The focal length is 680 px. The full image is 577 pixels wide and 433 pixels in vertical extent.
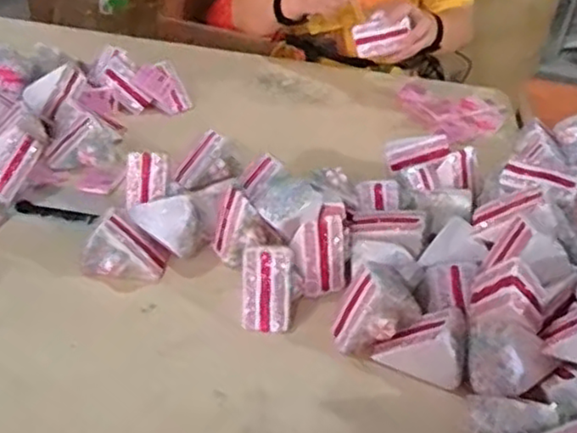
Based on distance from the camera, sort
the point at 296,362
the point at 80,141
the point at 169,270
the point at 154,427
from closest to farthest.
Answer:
1. the point at 154,427
2. the point at 296,362
3. the point at 169,270
4. the point at 80,141

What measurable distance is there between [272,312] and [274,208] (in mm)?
125

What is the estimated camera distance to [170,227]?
2.622 feet

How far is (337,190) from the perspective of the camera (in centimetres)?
88.7

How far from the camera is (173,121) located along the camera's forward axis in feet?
3.803

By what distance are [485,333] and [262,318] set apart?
0.763ft

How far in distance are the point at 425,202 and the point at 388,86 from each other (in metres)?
0.500

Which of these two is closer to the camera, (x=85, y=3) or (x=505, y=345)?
(x=505, y=345)

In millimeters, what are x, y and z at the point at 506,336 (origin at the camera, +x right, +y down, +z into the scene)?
(209, 115, 663)

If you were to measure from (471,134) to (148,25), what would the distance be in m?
1.281

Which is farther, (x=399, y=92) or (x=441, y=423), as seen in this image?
(x=399, y=92)

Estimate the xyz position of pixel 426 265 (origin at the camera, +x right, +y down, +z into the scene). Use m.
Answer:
(0.158, 0.056, 0.787)

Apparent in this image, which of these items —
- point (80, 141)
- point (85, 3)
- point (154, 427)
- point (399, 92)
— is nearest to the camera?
point (154, 427)

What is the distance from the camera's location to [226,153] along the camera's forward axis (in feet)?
3.146

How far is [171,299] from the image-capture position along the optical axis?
0.782 m

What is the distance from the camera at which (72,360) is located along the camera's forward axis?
699 millimetres

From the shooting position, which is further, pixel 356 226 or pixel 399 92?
pixel 399 92

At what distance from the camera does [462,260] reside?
2.599ft

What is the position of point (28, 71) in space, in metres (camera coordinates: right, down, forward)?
(-0.438, -0.244, 1.129)

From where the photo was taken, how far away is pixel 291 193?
0.810 metres

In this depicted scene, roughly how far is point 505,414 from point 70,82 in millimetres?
786

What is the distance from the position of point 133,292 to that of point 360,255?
0.875 feet

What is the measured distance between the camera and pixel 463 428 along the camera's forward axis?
648 millimetres
